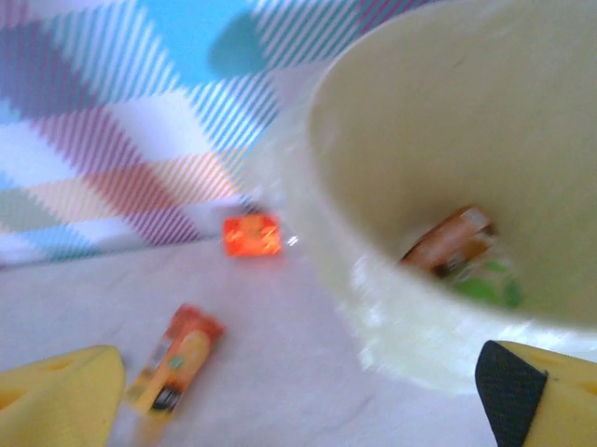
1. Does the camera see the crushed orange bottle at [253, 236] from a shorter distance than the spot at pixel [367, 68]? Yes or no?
no
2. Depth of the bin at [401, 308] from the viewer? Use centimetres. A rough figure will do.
18
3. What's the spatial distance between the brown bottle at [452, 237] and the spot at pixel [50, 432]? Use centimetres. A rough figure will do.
43
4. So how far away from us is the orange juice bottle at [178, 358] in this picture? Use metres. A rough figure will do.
0.42
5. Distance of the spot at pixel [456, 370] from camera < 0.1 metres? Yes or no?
no
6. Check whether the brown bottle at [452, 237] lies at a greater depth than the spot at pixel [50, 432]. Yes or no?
yes
